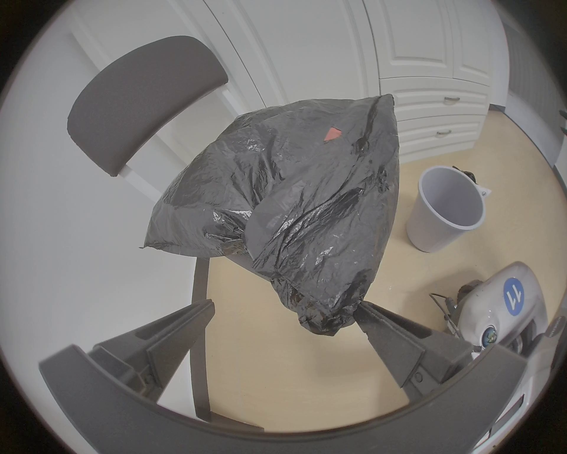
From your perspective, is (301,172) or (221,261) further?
(221,261)

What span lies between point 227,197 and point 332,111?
0.761ft

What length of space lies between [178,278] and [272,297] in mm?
438

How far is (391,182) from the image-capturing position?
0.407ft

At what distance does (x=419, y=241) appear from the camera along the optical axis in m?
0.42

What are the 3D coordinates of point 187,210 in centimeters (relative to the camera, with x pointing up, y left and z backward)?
(1.8, 9.9, -14.4)

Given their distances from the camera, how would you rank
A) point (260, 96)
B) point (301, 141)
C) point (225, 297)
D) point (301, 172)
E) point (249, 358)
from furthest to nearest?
point (225, 297) > point (249, 358) > point (260, 96) > point (301, 141) > point (301, 172)

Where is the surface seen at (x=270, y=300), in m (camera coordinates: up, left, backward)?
(-0.296, 0.048, -0.587)

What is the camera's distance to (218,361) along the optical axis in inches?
20.51

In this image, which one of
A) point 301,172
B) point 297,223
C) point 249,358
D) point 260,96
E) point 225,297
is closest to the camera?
point 297,223

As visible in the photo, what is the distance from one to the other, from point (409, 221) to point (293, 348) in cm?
62.9

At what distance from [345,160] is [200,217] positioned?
0.16 m

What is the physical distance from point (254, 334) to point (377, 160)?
0.68m

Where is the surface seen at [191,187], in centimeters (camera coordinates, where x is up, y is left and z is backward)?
(4.5, 10.3, -15.5)

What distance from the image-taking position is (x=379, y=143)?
0.15 m

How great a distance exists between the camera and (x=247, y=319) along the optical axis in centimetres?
57.8

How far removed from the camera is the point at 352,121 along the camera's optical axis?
0.614ft

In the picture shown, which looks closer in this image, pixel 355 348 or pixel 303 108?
pixel 303 108

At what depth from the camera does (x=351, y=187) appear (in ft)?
0.40

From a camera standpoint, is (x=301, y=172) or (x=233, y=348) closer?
(x=301, y=172)

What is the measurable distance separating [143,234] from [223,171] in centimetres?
58.4

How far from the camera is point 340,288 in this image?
0.238ft

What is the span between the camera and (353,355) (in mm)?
385
